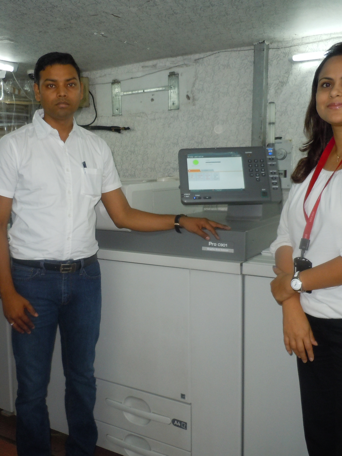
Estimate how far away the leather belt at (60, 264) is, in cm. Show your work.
Edge pixels: (13, 261), (97, 257)
Actual size ≈ 29.8 cm
Size in pixels = √((97 − 13)² + (261 − 257)²) = 84 px
Focal length ≈ 490 px
Distance from the camera = focal length × actual size / size in pixels = 490 × 29.8 / 84 = 173.8 cm
